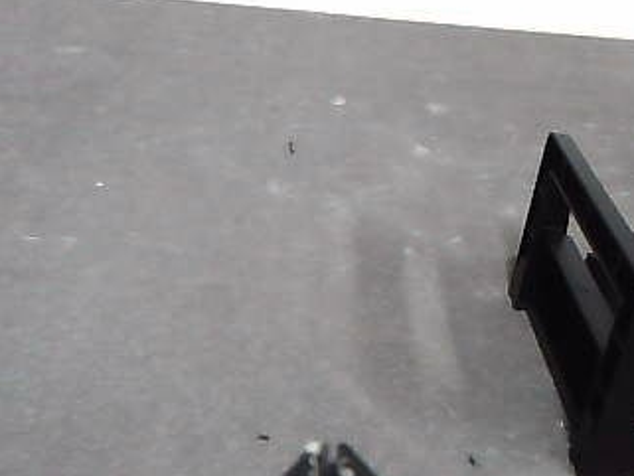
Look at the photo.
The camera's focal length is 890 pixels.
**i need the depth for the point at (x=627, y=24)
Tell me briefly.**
Its depth is about 76.7 centimeters.

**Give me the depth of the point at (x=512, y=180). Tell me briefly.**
It's roughly 50.7 centimeters from the lens.

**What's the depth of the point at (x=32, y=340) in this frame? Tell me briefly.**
I'd say 34.0 centimeters.

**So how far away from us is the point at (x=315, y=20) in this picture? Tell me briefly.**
Roughly 73.2 centimeters.

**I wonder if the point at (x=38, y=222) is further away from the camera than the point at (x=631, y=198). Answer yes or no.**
no

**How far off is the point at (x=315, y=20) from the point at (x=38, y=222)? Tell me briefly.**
Around 37.8 centimeters, point to point.

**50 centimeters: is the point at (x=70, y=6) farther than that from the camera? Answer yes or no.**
yes

